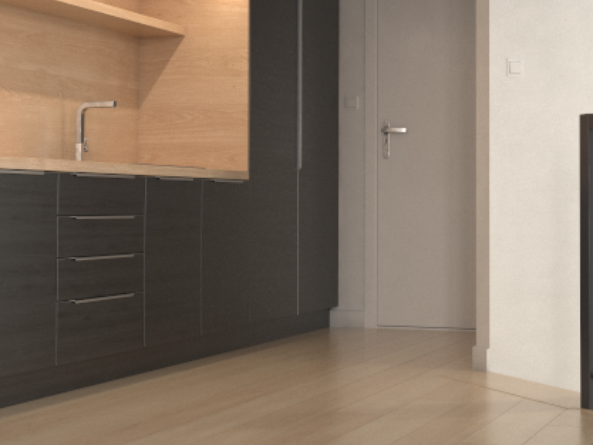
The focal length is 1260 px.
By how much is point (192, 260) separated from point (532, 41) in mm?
1741

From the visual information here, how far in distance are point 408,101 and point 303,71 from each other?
689 mm

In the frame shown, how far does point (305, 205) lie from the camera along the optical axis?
22.0ft

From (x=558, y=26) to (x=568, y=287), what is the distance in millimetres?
1123

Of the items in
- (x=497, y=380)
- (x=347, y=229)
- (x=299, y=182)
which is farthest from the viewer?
(x=347, y=229)

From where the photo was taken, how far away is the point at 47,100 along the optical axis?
5539 millimetres

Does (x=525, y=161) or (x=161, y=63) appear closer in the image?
(x=525, y=161)

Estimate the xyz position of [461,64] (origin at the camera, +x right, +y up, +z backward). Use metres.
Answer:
(0.91, 0.87, -6.88)

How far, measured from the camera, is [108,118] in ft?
19.7

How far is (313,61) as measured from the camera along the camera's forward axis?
680 centimetres

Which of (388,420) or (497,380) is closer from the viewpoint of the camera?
(388,420)

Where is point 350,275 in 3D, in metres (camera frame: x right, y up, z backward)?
(0.31, -0.30, -7.15)

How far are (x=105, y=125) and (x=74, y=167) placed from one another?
1345 mm

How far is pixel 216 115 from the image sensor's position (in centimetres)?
610

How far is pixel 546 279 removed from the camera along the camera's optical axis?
5315 mm

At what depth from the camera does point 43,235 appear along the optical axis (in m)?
4.49

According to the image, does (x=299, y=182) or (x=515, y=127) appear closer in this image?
(x=515, y=127)

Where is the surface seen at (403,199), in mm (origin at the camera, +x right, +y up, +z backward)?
(597, 128, -7021)

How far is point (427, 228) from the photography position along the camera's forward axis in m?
6.97

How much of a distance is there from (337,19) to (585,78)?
2.09 m

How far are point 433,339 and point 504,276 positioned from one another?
52.2 inches

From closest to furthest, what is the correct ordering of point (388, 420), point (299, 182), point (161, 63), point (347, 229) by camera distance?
1. point (388, 420)
2. point (161, 63)
3. point (299, 182)
4. point (347, 229)

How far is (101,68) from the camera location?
5.94 m
